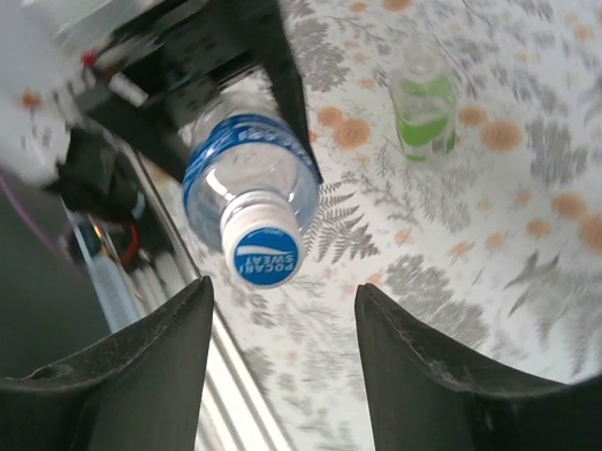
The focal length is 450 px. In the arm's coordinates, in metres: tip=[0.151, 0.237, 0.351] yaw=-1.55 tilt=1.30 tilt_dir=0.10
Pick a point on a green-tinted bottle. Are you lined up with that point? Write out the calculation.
Green-tinted bottle: at (425, 106)
Spot straight below the gripper: (385, 388)
Gap right in the image ≈ 0.068 m
Gap up in the image ≈ 0.241 m
Image right, in the arm's axes = (cos(yaw), sin(yaw)) = (cos(-1.55), sin(-1.55)) = (0.021, -1.000)
Image up, in the arm's axes = (-sin(yaw), cos(yaw)) = (1.000, 0.021)
Move = gap right · image right + gap up · image up = 0.068 · (0.021, -1.000) + 0.241 · (1.000, 0.021) = (0.242, -0.063) m
Goal = tip + move = (0.151, 0.237) + (0.242, -0.063) = (0.393, 0.174) m
Distance to move = √(0.242² + (-0.063)²) = 0.250 m
Lined up (within 0.02 m)? 0.250 ≥ 0.02, so no
